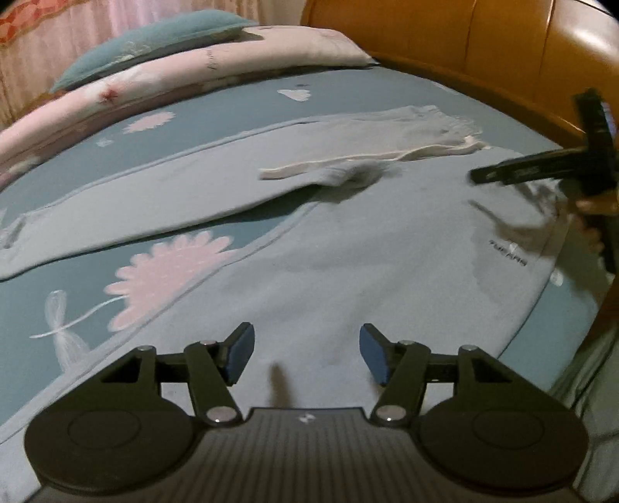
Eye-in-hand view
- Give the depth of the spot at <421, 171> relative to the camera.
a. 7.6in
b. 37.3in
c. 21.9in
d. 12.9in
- d
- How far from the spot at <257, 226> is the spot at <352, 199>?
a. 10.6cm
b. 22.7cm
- a
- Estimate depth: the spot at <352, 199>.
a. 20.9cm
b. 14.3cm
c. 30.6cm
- c
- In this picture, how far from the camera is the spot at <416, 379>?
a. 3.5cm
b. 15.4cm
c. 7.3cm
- c
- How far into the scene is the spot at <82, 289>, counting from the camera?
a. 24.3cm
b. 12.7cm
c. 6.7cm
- a
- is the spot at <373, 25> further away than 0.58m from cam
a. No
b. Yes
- b
